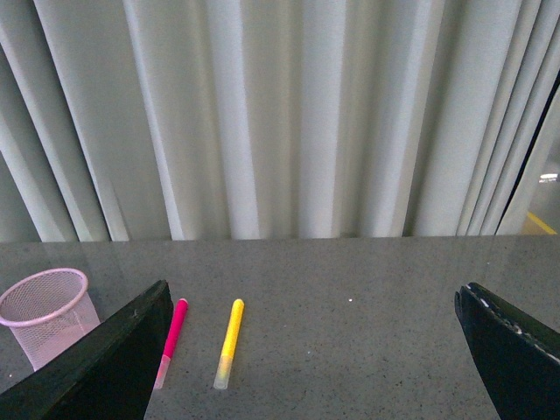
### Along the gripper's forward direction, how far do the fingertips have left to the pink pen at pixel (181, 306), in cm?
28.7 cm

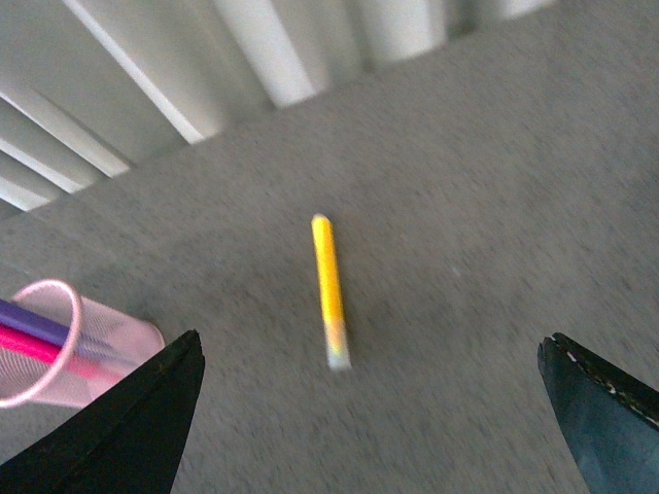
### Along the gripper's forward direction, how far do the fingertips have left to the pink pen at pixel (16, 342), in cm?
13.3 cm

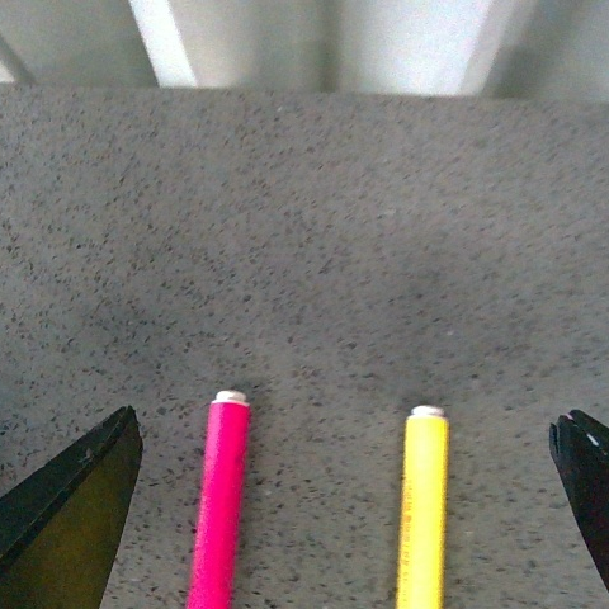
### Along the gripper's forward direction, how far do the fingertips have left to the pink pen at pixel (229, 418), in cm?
7.7 cm

